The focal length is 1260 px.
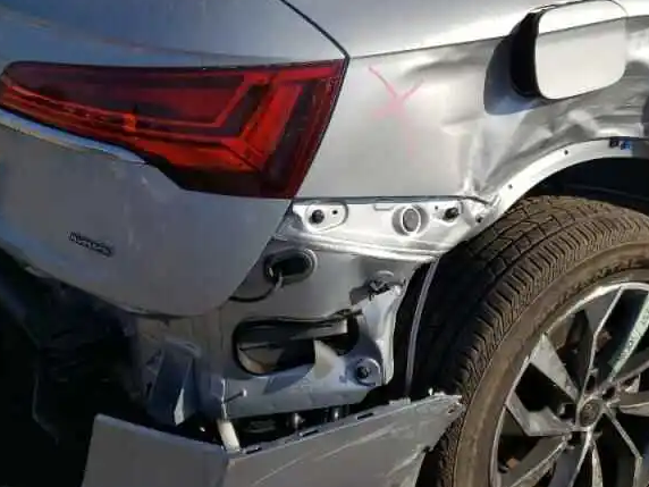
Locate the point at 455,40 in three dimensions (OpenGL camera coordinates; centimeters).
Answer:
(24, 36, -223)

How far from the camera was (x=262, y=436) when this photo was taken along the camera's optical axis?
2.27 metres

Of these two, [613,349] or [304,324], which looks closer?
[304,324]

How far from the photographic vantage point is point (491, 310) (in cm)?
236

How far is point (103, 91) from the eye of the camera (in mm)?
2146

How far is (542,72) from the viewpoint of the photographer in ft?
7.57

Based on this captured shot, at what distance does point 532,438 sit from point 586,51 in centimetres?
83

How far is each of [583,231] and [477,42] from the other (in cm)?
47

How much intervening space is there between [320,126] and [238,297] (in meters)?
0.33

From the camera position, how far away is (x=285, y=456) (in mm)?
2124

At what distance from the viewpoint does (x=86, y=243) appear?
7.37 feet

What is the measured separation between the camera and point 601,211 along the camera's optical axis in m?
2.55

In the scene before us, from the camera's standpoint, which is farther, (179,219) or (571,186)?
(571,186)

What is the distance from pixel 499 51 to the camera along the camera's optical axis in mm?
2295

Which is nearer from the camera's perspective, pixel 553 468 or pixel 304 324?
pixel 304 324

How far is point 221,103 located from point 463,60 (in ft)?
1.53

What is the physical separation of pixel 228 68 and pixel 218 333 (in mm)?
463

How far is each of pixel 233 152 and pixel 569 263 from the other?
2.42 feet

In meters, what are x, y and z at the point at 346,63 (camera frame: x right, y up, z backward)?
(0.04, 0.31, -2.13)

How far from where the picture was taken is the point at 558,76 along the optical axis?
2333mm

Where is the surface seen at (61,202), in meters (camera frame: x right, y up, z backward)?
(-0.47, 0.07, -2.27)
